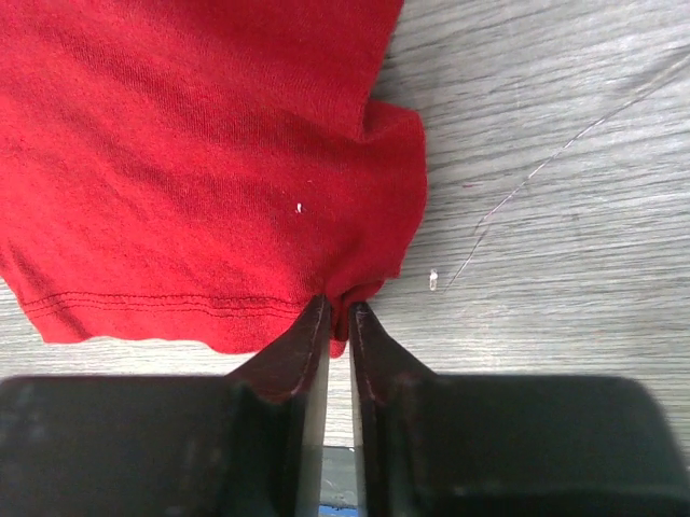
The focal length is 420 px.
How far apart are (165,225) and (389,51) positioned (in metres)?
0.09

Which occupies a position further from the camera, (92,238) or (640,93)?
(92,238)

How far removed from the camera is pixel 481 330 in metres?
0.14

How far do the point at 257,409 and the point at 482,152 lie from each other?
9.0 cm

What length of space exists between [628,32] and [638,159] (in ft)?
0.10

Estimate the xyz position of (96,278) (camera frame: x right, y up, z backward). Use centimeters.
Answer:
(-10.3, -0.8, -17.2)

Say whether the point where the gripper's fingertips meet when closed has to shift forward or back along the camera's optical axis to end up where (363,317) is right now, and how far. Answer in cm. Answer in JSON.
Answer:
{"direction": "back", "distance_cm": 3.0}

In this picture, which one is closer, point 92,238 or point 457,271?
point 457,271

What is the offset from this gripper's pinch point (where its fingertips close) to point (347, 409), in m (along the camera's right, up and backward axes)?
(0.003, -0.050, -0.038)

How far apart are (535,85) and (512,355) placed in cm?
8.9

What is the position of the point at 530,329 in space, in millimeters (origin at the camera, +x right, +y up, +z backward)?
(60, -23, -137)

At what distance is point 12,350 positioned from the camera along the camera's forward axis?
0.764ft

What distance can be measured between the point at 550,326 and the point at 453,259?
0.04m

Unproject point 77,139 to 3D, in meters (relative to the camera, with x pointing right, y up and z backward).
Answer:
(-0.087, 0.038, -0.135)

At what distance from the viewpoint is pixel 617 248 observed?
114 millimetres

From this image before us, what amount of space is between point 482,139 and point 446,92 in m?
0.01

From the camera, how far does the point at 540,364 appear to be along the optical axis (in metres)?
0.14

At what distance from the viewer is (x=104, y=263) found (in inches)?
6.50

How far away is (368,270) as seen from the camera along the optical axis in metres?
0.13

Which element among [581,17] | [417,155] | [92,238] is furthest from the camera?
[92,238]

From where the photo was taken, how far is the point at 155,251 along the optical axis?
15.5 cm

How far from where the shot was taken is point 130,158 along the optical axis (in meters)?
0.13

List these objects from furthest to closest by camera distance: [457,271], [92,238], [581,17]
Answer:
[92,238], [457,271], [581,17]

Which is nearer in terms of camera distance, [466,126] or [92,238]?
[466,126]

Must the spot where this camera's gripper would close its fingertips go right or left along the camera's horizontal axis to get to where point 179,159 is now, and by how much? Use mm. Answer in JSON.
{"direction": "left", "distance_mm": 49}

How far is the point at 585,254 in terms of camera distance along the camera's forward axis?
0.386ft

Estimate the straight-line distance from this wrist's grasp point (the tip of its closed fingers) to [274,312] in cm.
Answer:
2.5
